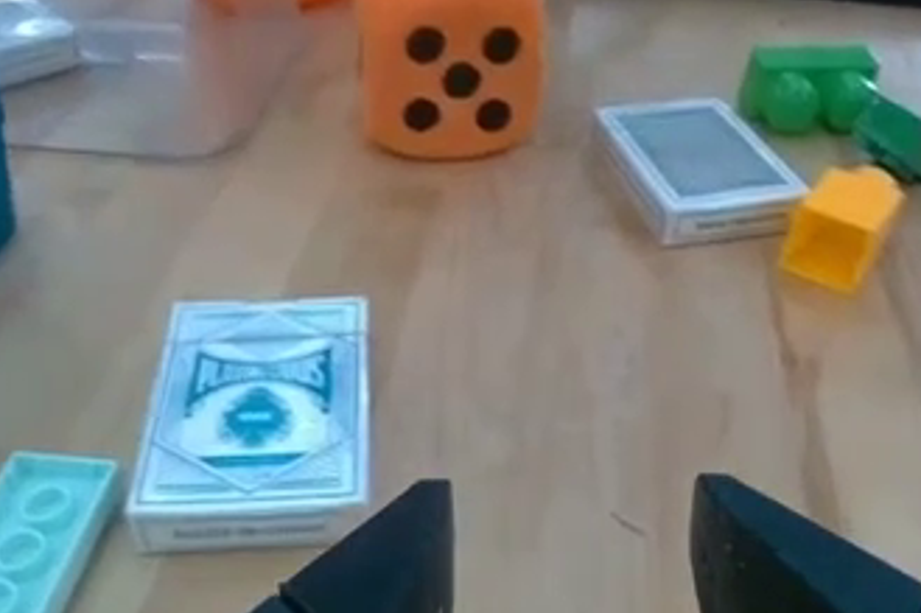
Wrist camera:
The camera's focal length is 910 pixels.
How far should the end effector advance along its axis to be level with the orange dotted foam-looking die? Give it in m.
Approximately 0.31 meters.
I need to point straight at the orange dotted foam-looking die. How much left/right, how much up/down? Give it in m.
Left 0.02 meters, up 0.04 meters.
